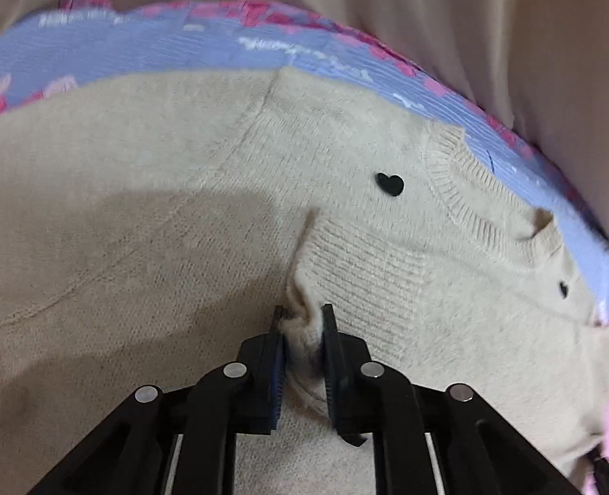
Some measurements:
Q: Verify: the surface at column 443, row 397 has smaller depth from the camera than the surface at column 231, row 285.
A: Yes
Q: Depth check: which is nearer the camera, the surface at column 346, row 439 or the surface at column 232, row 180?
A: surface at column 346, row 439
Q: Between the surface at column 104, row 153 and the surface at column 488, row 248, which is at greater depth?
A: surface at column 488, row 248
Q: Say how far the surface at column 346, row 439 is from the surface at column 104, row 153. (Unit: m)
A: 0.190
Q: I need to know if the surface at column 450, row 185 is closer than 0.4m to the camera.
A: Yes
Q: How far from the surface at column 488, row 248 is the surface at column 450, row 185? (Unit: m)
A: 0.057
